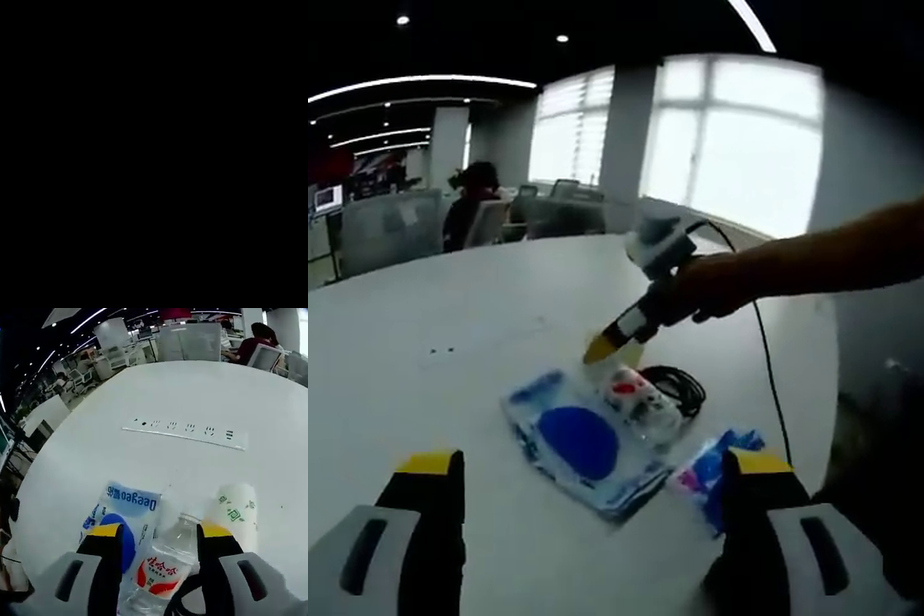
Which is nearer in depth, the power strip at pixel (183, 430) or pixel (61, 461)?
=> power strip at pixel (183, 430)
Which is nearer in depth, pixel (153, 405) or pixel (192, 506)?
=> pixel (192, 506)
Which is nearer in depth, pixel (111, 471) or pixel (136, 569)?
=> pixel (136, 569)
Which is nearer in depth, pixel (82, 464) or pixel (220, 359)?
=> pixel (82, 464)
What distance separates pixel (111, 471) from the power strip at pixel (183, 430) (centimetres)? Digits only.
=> 18.5
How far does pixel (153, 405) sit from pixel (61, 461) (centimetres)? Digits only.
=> 34.7
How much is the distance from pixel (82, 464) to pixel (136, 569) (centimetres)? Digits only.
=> 28.5
